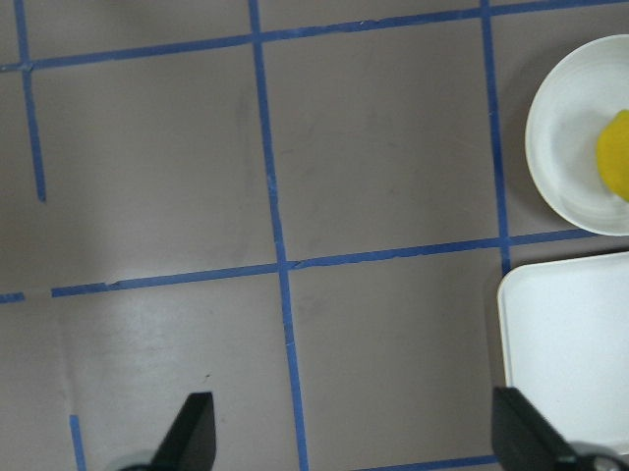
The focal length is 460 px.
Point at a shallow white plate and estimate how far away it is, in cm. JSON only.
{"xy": [584, 92], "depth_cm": 46.9}
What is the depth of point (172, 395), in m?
0.498
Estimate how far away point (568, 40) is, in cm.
46.8
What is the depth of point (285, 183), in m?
0.481
